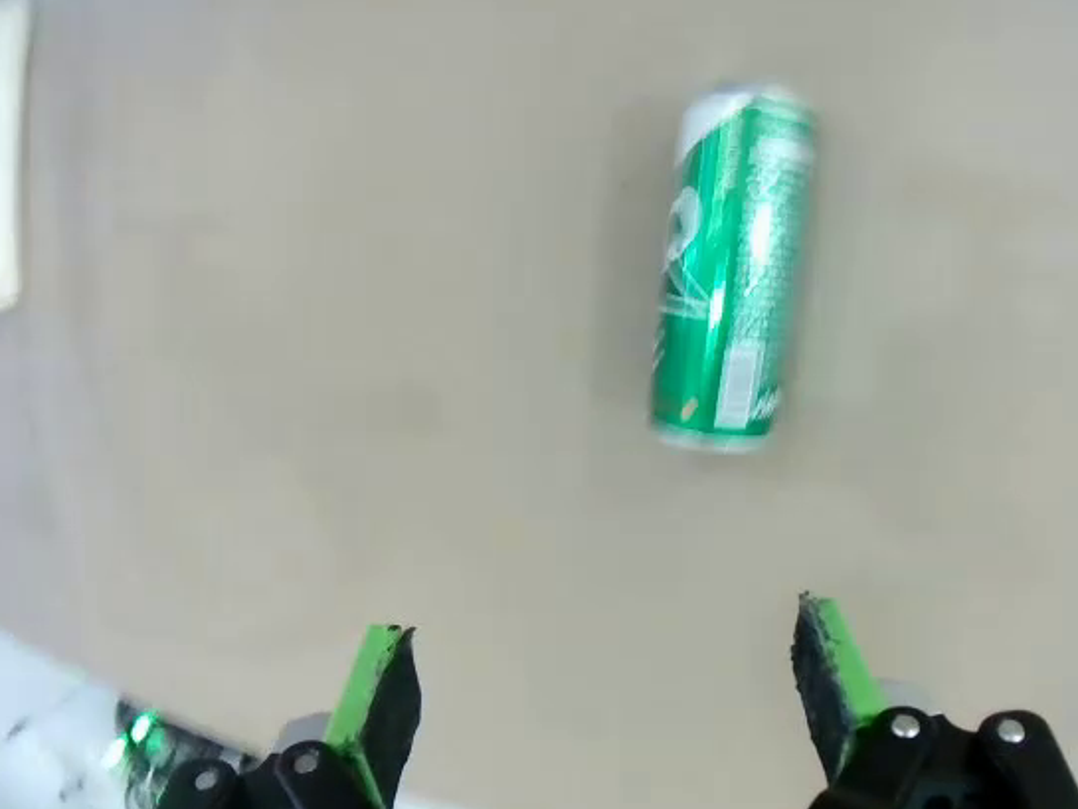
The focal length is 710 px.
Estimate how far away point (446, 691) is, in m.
0.393
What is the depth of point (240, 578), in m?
0.411
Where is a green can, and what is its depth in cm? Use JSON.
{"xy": [744, 151], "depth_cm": 24.3}
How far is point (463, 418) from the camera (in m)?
0.348
